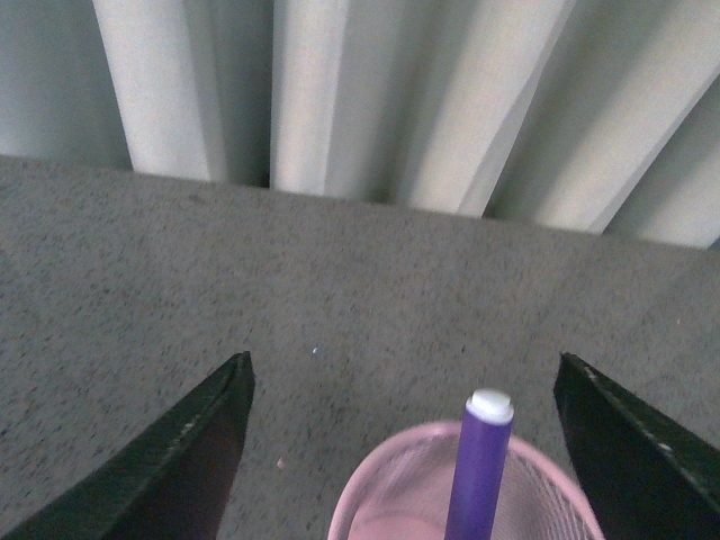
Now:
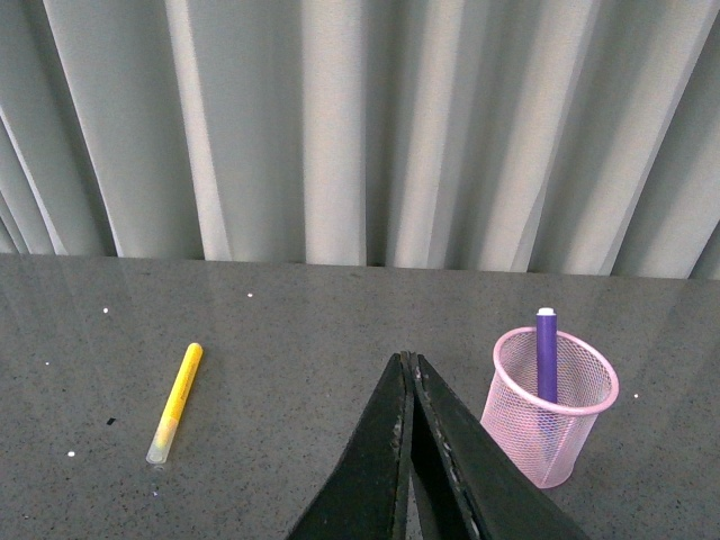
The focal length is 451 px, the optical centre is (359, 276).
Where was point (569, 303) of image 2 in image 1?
[538, 280]
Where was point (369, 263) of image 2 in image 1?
[238, 180]
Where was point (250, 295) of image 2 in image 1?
out of view
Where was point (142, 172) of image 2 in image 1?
out of view
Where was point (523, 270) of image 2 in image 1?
[478, 213]
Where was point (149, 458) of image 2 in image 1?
out of view
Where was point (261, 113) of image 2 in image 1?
out of view
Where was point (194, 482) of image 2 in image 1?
out of view
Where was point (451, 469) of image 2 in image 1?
on the gripper
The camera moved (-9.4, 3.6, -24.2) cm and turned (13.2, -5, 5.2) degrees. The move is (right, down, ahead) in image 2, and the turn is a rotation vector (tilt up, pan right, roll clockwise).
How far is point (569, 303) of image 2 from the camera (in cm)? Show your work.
Match in image 1: (538, 280)
Lens distortion: small
Corrected for the turn = (538, 280) rotated by (-13.2, 5, -5.2) degrees = (595, 369)
Parallax in y = 369 − 303 = 66 px
Pixels from centre = 369 − 276 = 93 px
Depth = (focal length × move down − pixels from centre × move ahead) ÷ parallax = (451 × 3.6 − 93 × (-24.2)) ÷ 66 = (1623.6 − (-2250.6)) ÷ 66 = 3874.2 ÷ 66 = 58.7 cm
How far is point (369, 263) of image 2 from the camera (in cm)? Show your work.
Match in image 1: (238, 180)
Lens distortion: small
Corrected for the turn = (238, 180) rotated by (-13.2, 5, -5.2) degrees = (278, 295)
Parallax in x = 278 − 369 = -91 px
Pixels from centre = 278 − 359 = -81 px
Depth = (focal length × move right − pixels from centre × move ahead) ÷ parallax = (451 × (-9.4) − (-81) × (-24.2)) ÷ (-91) = (-4239.4 − 1960.2) ÷ (-91) = -6199.6 ÷ (-91) = 68.1 cm
